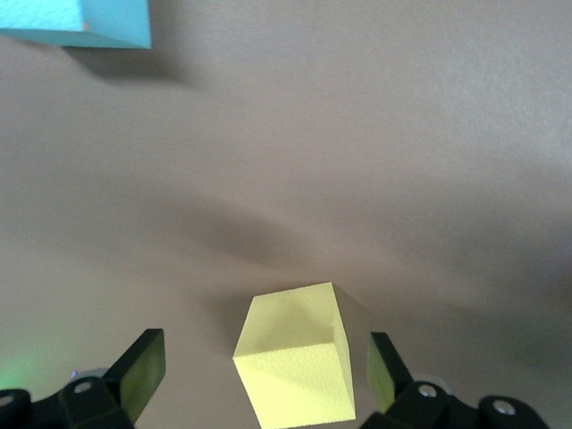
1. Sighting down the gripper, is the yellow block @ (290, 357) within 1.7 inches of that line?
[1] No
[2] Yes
2
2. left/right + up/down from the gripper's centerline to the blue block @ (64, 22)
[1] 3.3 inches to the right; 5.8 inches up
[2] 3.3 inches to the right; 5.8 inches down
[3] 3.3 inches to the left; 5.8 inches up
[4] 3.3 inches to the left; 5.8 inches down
3
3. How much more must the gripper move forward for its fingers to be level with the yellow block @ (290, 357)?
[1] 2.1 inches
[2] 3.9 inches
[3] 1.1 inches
3
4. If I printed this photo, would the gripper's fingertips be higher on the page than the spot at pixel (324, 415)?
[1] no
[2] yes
2
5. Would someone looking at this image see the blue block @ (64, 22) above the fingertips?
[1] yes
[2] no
1
